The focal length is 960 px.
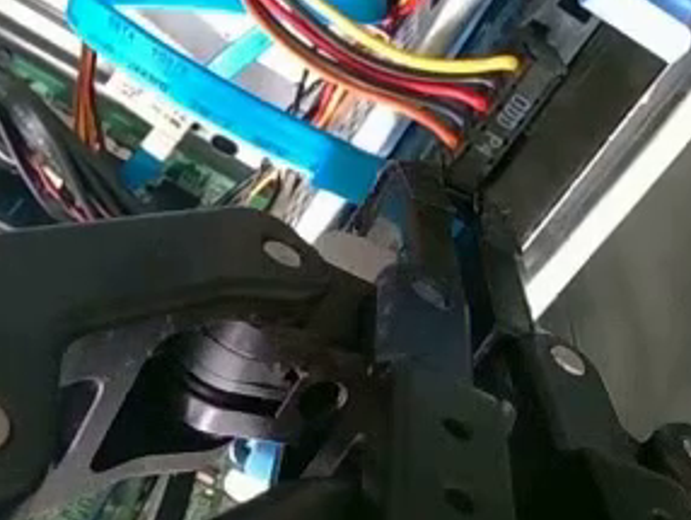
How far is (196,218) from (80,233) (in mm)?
16

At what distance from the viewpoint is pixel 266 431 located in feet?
0.358

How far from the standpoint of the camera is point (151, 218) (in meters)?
0.105

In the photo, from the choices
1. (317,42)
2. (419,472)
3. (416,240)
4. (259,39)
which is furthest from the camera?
(259,39)

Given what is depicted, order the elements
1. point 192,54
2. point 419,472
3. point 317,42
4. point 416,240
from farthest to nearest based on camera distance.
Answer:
point 192,54 → point 317,42 → point 416,240 → point 419,472

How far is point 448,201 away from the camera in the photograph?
145 mm

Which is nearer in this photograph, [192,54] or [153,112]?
[153,112]

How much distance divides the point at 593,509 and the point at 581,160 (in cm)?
7.7

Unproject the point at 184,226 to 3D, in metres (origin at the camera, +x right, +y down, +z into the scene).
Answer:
(-0.018, -0.004, 0.107)

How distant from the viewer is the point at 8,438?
0.071 m

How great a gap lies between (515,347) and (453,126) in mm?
43

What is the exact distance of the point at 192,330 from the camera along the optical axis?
0.104m

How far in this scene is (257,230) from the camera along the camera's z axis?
0.114 meters

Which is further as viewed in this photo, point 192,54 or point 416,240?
point 192,54

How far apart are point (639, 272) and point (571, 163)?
12.6 centimetres

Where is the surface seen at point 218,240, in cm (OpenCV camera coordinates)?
(-1.4, -0.2, 10.8)

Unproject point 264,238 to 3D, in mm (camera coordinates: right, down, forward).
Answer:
(-9, -2, 113)

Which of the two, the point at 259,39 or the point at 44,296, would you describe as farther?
the point at 259,39

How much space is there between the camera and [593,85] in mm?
150

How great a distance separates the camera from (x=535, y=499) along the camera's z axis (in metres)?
0.106

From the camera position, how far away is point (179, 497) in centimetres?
31.8

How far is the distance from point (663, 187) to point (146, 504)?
0.194 metres

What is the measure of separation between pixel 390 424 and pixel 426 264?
0.132 feet
